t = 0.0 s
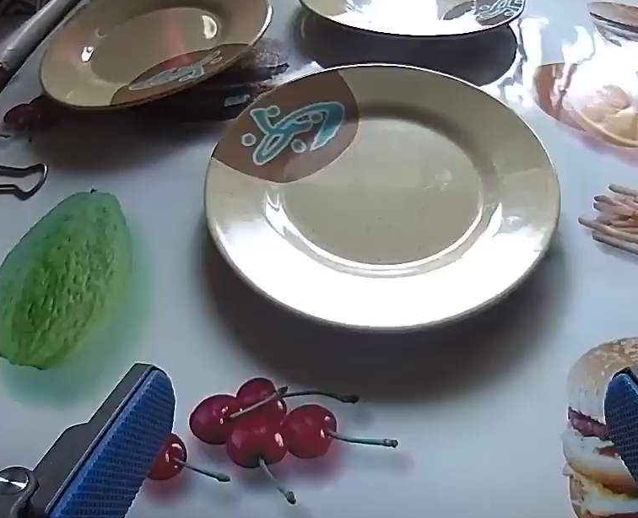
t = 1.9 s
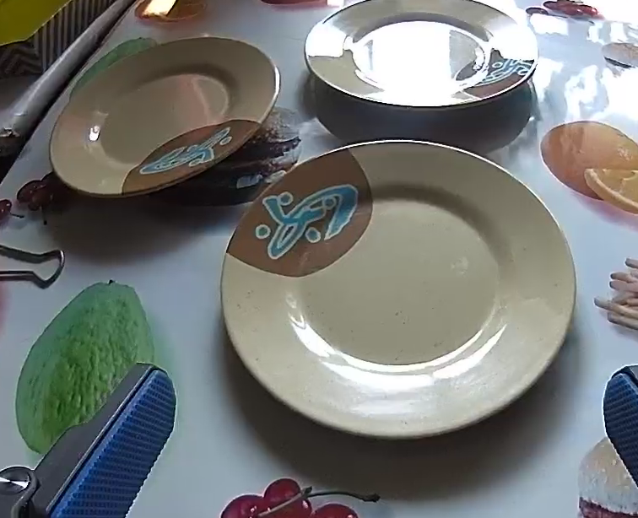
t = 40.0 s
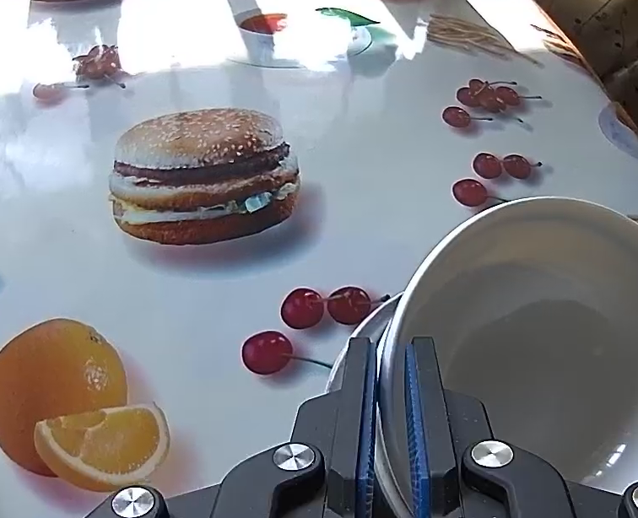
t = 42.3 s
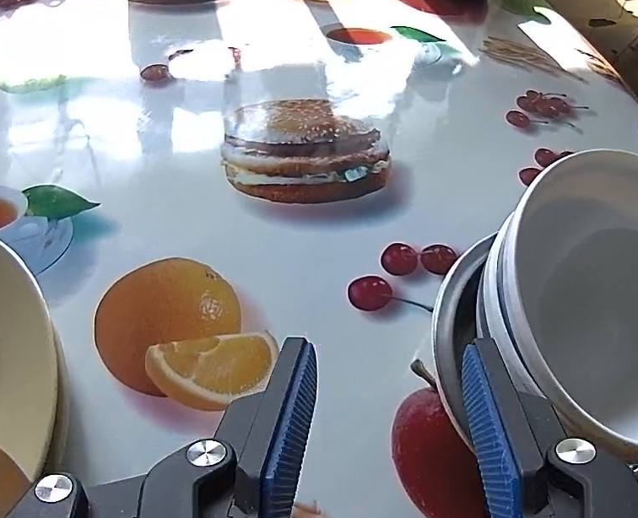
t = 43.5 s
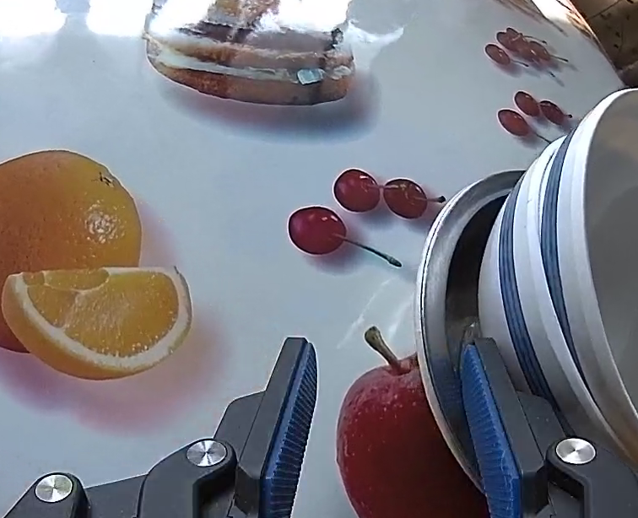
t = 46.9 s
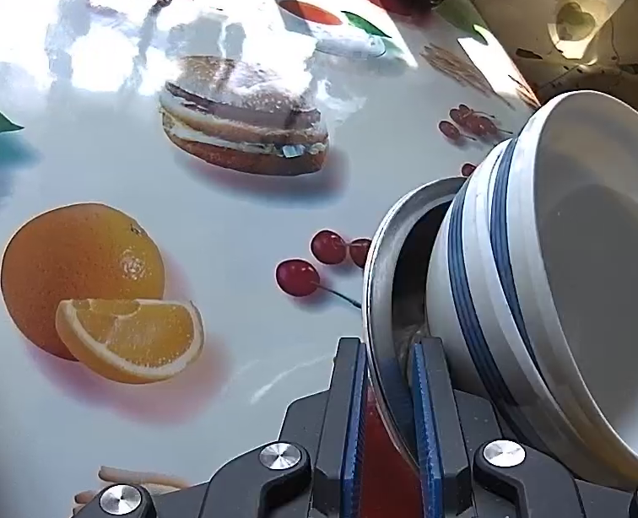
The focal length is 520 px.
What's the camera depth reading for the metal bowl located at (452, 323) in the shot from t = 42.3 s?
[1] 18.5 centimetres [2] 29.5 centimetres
1
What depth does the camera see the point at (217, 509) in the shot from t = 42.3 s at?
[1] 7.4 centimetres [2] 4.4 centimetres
1
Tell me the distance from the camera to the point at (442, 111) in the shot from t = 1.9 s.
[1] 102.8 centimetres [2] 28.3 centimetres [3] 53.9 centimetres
2
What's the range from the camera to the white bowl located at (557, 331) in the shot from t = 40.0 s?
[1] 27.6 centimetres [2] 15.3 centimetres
2
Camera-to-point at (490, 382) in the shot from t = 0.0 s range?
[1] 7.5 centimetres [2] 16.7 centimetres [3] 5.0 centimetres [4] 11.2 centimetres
2
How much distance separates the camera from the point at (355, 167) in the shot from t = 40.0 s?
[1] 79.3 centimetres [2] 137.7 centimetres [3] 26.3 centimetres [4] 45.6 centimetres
3
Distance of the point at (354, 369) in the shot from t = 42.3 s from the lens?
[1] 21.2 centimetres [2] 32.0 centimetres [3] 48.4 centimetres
1
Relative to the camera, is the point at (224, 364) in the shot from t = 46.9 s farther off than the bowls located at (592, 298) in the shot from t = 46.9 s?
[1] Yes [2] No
1
